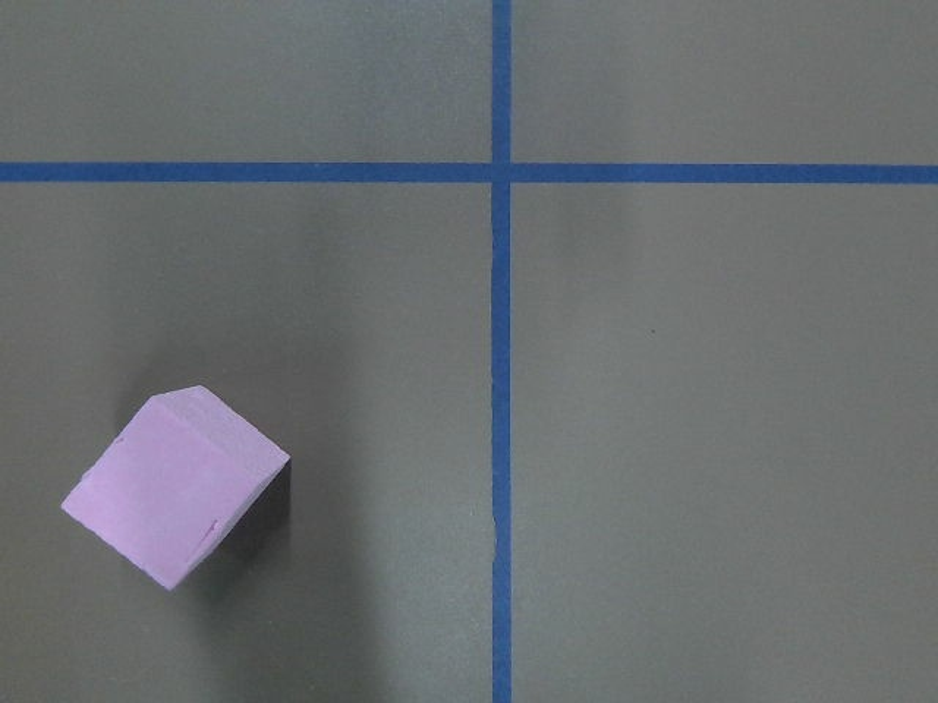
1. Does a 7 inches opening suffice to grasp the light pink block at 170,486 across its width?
yep
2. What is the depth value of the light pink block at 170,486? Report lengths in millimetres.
288 millimetres
